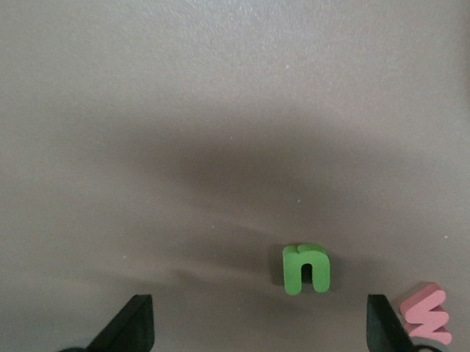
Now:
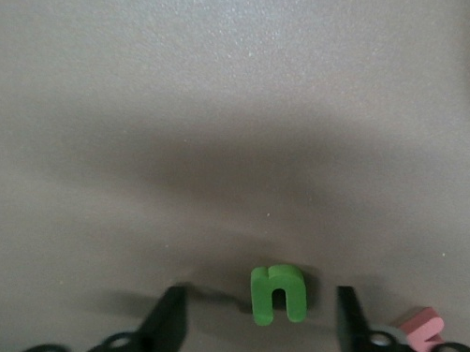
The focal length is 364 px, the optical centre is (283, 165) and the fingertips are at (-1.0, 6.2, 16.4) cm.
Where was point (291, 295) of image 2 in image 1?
[317, 269]
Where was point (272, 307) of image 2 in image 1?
[301, 279]
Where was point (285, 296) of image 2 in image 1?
[312, 269]
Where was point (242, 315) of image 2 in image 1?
[274, 287]
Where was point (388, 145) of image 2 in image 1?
[400, 144]
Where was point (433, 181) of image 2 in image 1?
[437, 174]
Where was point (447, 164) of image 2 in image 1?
[450, 159]
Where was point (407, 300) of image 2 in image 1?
[414, 277]
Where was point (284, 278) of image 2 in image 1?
[311, 254]
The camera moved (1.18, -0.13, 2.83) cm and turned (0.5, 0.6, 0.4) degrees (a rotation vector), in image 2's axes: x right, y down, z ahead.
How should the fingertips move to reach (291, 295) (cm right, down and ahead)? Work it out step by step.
Same point in image 1: (317, 269)
Lens distortion: small
With the camera's turn undone = (317, 269) rotated by (-0.5, -0.6, -0.4) degrees = (314, 272)
Disparity in x = 314 - 291 = 23 px
Pixels from centre = 314 - 283 = 31 px
Depth = (focal length * move right - pixels from centre * move ahead) / disparity = (364 * 1.18 - 31 * 2.83) / 23 = (429.52 - 87.73) / 23 = 341.79 / 23 = 14.9 cm
Right of the camera = (x - centre x) * depth / focal length = (291 - 283) * 14.9 / 364 = 0.3 cm
Down from the camera = (y - centre y) * depth / focal length = (295 - 165) * 14.9 / 364 = 5.3 cm
Offset = (right, down, depth) - fingertips = (0.3, 5.3, 14.9) - (-1.0, 6.2, 16.4) = (1.3, -0.9, -1.5) cm
Would closing now pinch that exact spot? yes
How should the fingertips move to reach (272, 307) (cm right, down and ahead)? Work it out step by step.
Same point in image 1: (301, 279)
Lens distortion: small
With the camera's turn undone = (301, 279) rotated by (-0.5, -0.6, -0.4) degrees = (298, 282)
Disparity in x = 298 - 272 = 26 px
Pixels from centre = 298 - 283 = 15 px
Depth = (focal length * move right - pixels from centre * move ahead) / disparity = (364 * 1.18 - 15 * 2.83) / 26 = (429.52 - 42.45) / 26 = 387.07 / 26 = 14.9 cm
Right of the camera = (x - centre x) * depth / focal length = (272 - 283) * 14.9 / 364 = -0.5 cm
Down from the camera = (y - centre y) * depth / focal length = (307 - 165) * 14.9 / 364 = 5.8 cm
Offset = (right, down, depth) - fingertips = (-0.5, 5.8, 14.9) - (-1.0, 6.2, 16.4) = (0.5, -0.4, -1.5) cm
Would closing now pinch that exact spot? yes
